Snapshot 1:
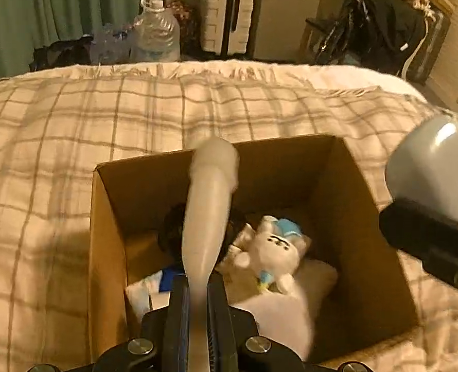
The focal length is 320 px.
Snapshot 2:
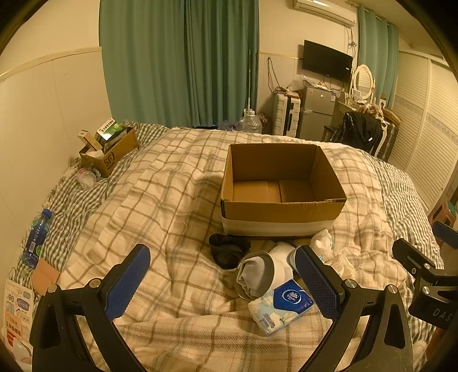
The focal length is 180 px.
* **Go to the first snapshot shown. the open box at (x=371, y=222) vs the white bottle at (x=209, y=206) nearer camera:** The white bottle
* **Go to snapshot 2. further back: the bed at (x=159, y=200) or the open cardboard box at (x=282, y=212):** The bed
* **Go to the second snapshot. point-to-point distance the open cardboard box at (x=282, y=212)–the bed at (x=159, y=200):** 269 millimeters
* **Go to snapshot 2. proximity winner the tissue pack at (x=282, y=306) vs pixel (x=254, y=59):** The tissue pack at (x=282, y=306)
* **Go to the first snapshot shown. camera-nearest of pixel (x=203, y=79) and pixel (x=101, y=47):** Pixel (x=203, y=79)
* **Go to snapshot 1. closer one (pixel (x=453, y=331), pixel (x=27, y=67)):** Pixel (x=453, y=331)
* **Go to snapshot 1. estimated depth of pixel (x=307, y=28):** 1573 millimeters
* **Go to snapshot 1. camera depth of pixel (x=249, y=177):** 296 millimeters
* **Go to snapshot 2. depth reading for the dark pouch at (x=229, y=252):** 294 millimeters
